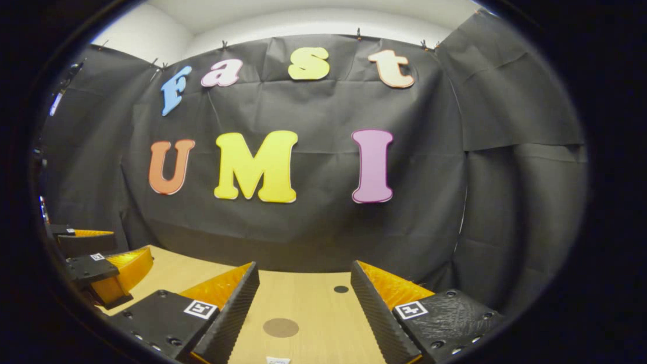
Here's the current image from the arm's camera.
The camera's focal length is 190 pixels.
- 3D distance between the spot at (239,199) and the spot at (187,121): 52.4 cm
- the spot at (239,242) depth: 66.5 cm
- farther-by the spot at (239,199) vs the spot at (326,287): 10.1 cm
